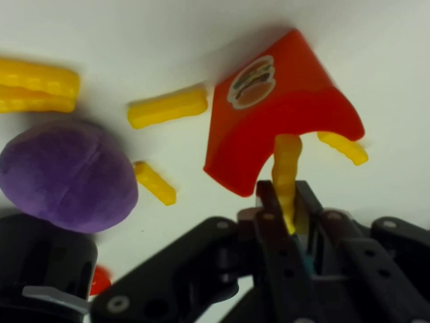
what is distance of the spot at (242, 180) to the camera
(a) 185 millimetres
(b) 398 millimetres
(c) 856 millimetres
a
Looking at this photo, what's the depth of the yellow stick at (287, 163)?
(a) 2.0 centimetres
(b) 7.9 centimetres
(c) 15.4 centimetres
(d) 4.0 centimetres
c
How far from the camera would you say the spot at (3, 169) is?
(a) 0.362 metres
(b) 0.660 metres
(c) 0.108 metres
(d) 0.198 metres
d
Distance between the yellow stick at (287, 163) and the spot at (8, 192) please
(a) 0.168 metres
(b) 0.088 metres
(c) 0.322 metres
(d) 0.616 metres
a
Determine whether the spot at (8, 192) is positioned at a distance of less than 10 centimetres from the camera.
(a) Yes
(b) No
b
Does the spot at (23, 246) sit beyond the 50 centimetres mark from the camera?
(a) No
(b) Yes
a
